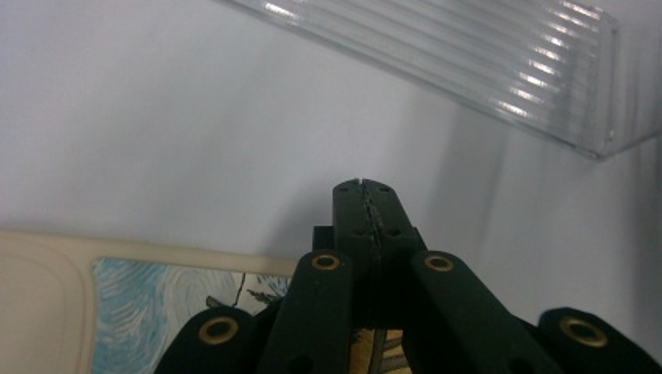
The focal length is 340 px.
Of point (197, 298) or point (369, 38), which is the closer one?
point (197, 298)

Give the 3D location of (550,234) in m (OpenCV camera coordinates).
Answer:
(0.083, 0.018, 0.128)

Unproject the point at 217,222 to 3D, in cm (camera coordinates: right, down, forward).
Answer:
(-3.6, 1.1, 10.9)

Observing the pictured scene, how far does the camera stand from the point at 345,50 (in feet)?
0.47

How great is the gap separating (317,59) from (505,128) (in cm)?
8.3

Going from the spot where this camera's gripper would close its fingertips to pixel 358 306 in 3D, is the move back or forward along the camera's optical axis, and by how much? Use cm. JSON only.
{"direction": "back", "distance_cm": 3.7}

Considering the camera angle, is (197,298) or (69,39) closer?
(197,298)

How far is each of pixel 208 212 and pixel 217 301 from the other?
0.093 ft

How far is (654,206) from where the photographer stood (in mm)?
141

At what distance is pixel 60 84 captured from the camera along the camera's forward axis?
0.381 ft

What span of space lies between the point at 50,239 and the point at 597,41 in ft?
0.81

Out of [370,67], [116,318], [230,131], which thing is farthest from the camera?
[370,67]

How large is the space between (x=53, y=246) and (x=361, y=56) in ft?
0.42

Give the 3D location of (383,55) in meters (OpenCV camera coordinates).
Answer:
(0.022, -0.057, 0.145)

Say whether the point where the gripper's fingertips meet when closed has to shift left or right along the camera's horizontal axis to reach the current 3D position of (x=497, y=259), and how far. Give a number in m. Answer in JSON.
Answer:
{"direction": "right", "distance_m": 0.050}

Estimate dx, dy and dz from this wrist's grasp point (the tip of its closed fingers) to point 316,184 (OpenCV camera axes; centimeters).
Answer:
(-1.5, -0.8, 0.6)

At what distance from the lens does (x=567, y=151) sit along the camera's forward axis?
14.3cm

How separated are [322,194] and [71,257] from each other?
0.256 ft

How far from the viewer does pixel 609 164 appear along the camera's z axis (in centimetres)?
14.5

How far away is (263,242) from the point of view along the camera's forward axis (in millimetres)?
109

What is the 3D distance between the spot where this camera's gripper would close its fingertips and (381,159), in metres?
0.02

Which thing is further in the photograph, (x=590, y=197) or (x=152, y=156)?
(x=590, y=197)

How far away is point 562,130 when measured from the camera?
14.7 cm

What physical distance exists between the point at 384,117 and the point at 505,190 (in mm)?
55

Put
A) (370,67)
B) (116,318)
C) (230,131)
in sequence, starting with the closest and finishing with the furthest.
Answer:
(116,318) → (230,131) → (370,67)

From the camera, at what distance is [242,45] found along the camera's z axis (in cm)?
13.4

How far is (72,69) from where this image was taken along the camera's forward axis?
11.9 centimetres
